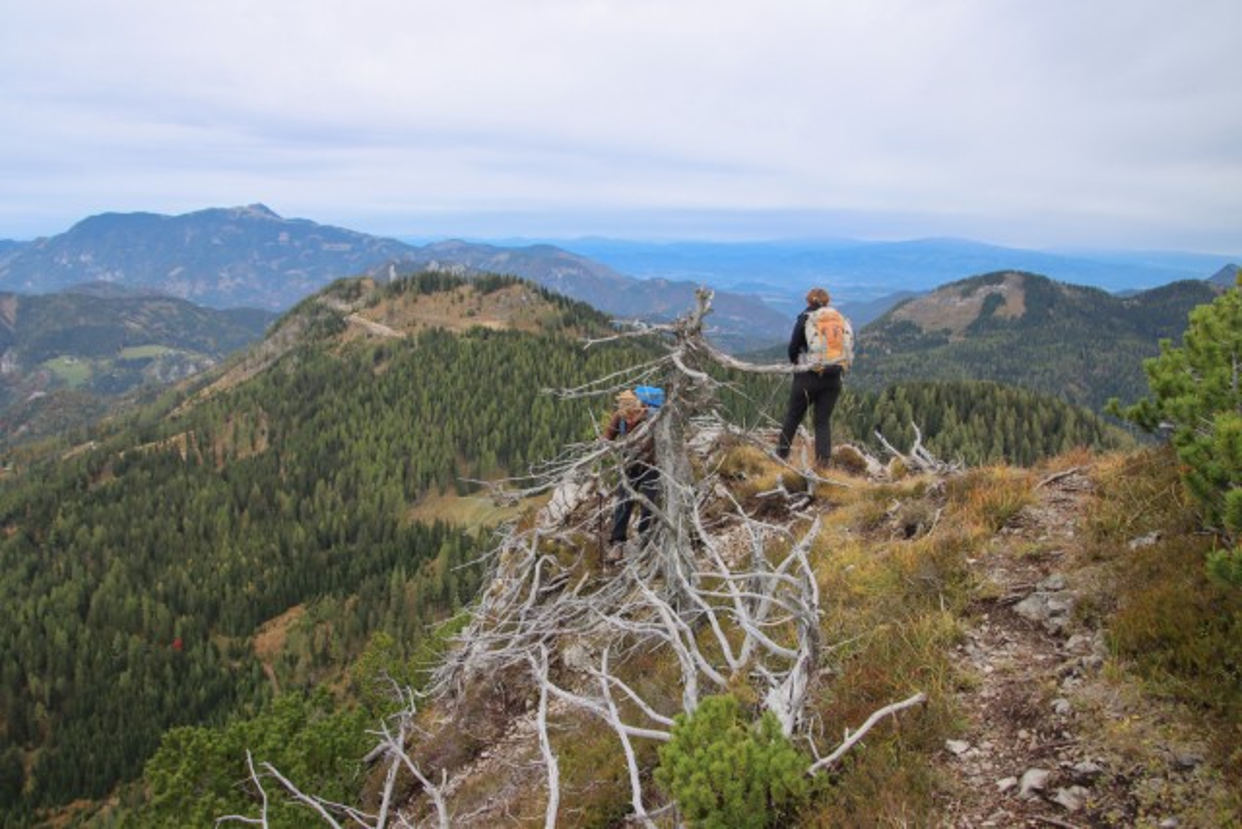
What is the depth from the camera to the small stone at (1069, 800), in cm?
483.6
